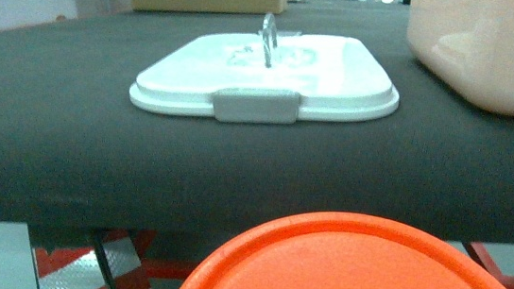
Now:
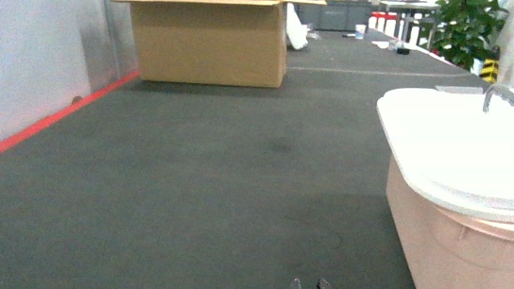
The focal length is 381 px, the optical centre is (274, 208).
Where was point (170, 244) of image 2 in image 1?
hidden
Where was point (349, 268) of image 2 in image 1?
hidden
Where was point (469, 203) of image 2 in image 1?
out of view
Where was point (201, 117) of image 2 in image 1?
[196, 25]
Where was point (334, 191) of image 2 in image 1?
hidden
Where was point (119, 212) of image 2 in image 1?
[97, 63]
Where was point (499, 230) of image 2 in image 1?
out of view
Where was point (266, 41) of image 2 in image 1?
out of view
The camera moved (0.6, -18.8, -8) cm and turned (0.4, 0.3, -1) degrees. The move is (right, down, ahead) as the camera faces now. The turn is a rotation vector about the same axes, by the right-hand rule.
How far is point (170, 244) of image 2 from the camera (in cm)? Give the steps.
Match in image 1: hidden, so can't triangulate
Depth by eye ≈ 49.0 cm
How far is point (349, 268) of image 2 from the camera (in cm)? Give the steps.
Match in image 1: hidden, so can't triangulate
Depth by eye ≈ 45.4 cm
